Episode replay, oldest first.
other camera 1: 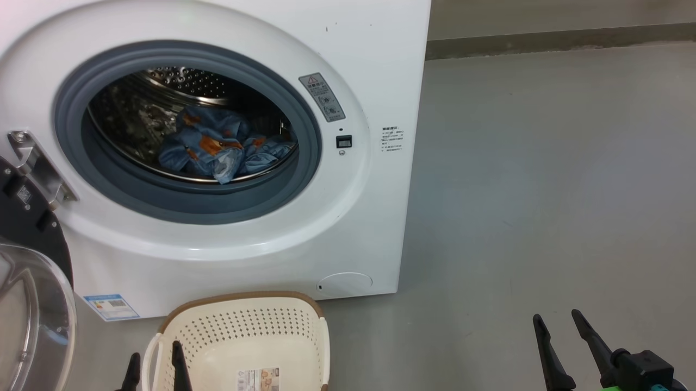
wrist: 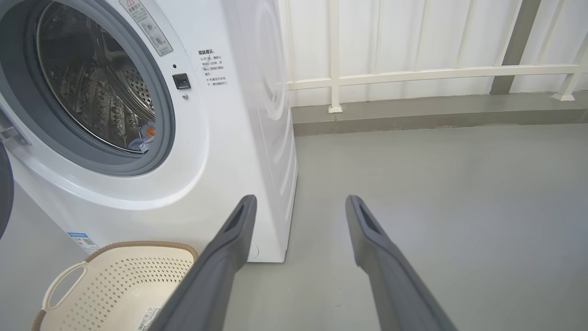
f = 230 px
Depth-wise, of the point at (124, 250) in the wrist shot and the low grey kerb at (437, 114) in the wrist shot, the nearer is the point at (124, 250) in the wrist shot.
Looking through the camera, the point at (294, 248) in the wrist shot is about 24 inches away.
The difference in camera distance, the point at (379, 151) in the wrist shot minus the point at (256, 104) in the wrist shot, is 23 inches.
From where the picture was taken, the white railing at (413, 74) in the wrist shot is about 42 inches away.
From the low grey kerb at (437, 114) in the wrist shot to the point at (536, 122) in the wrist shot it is 17 inches.
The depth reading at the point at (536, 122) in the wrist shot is 39 inches.
